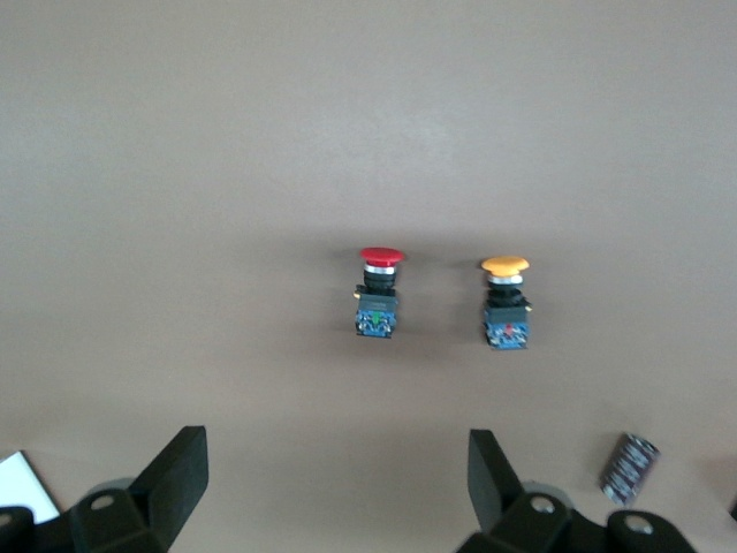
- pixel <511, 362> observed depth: 427 mm.
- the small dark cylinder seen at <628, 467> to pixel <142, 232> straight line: 515 mm.
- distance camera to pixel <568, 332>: 418 mm.
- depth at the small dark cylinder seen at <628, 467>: 416 mm.
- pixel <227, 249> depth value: 426 mm.
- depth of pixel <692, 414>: 424 mm.
